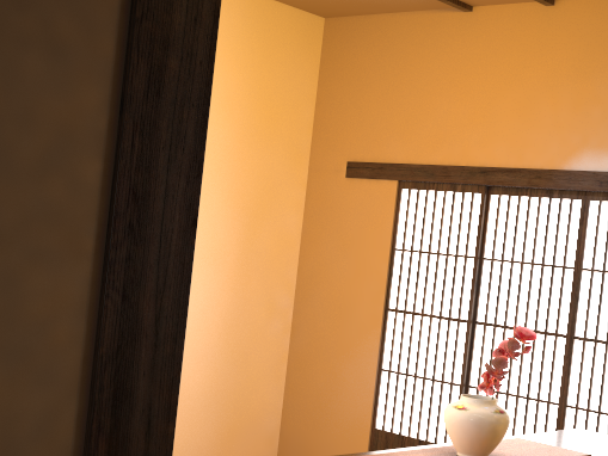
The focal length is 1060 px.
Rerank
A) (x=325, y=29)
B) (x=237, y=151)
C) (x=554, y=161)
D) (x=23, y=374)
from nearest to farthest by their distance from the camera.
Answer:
(x=23, y=374), (x=554, y=161), (x=237, y=151), (x=325, y=29)

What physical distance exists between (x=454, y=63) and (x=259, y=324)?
2.09 meters

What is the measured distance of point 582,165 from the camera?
569 cm

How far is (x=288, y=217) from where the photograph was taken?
7077 mm

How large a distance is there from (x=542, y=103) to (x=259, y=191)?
6.41 ft

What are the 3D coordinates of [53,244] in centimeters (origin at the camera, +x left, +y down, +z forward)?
(41, 3, 180)

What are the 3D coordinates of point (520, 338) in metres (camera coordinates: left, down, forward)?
(-0.63, 0.32, 3.06)

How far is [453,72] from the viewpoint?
20.9ft

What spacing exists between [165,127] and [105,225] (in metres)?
0.21

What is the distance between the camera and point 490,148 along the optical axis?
614cm

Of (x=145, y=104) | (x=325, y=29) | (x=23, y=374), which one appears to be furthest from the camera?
(x=325, y=29)

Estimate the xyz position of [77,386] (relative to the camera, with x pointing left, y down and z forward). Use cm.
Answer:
(38, 27, 185)

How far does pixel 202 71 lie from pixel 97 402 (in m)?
0.62

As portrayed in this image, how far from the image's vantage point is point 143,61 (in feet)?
6.18

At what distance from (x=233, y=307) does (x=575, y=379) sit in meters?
2.74

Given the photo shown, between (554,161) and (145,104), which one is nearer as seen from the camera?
(145,104)

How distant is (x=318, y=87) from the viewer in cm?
718

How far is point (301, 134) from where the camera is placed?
711 centimetres

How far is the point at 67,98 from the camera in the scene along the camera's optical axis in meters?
1.80

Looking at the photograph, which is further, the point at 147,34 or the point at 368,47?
the point at 368,47

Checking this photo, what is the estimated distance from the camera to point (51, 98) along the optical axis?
178 cm

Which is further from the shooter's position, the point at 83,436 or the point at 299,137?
the point at 299,137

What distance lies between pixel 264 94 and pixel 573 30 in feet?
6.73
